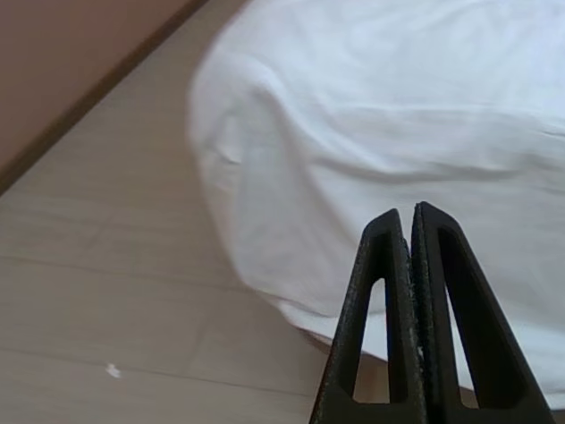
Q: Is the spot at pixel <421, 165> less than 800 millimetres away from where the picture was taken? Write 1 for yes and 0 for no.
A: 1
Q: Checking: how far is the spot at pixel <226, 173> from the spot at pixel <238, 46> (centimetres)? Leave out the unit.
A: 10.6
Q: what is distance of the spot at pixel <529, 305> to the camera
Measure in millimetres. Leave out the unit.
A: 489
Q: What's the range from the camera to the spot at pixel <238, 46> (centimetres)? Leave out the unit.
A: 50.5
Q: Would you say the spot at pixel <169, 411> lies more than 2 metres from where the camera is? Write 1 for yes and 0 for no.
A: 0
